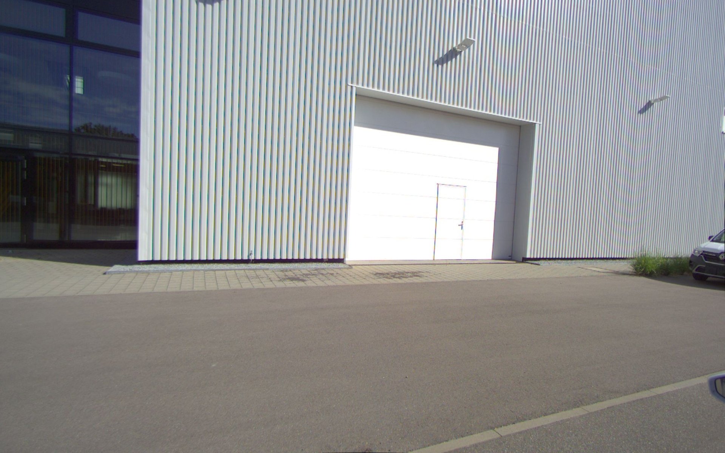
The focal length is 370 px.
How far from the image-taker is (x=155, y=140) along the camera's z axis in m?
7.67

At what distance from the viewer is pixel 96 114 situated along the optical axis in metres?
10.3

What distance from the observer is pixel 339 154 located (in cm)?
938

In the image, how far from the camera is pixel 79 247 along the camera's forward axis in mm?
9789

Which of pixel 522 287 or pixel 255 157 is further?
pixel 255 157

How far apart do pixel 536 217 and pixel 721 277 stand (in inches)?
207

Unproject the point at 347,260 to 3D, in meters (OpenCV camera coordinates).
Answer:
(-0.50, 0.82, 10.21)

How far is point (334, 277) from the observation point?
7713 mm

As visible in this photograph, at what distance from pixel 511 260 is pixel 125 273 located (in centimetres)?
1033

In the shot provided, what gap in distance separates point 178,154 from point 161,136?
0.47m

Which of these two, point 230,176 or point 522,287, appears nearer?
point 522,287

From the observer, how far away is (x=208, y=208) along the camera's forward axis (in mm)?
8199

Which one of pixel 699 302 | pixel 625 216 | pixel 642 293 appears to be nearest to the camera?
pixel 699 302

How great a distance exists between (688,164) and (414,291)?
16.2m

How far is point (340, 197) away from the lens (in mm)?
9433

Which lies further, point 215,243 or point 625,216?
point 625,216

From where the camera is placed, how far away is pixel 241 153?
8.43 m

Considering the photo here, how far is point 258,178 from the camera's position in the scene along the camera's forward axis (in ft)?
28.3

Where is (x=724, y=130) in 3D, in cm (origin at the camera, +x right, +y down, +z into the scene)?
(1638, -431, 1694)

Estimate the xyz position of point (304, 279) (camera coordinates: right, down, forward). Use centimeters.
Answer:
(-119, 95, 728)

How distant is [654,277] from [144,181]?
1279 cm

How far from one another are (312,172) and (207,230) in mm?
2732

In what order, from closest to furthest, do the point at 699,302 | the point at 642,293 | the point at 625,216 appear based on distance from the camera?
the point at 699,302 → the point at 642,293 → the point at 625,216
